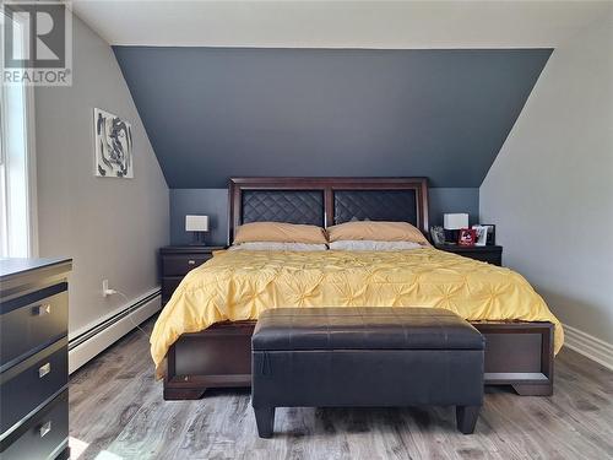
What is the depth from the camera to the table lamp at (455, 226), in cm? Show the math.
Edge pixels: (458, 212), (458, 243)
True size parallel to the image plane: about 33.1 cm
Apparent size = 243 - 212 = 31 px
Focal length: about 440 px
Distance from the camera = focal length * true size / apparent size = 440 * 33.1 / 31 = 469.8 cm
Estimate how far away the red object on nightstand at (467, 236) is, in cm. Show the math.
Edge pixels: (458, 237), (477, 237)
True size parallel to the image plane: about 20.6 cm
Apparent size = 477 - 458 = 19 px
Distance from the camera = focal length * true size / apparent size = 440 * 20.6 / 19 = 477.1 cm
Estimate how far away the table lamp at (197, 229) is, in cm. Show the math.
Edge pixels: (196, 214), (196, 245)
True size parallel to the image plane: about 32.6 cm
Apparent size = 245 - 214 = 31 px
Distance from the camera = focal length * true size / apparent size = 440 * 32.6 / 31 = 462.7 cm
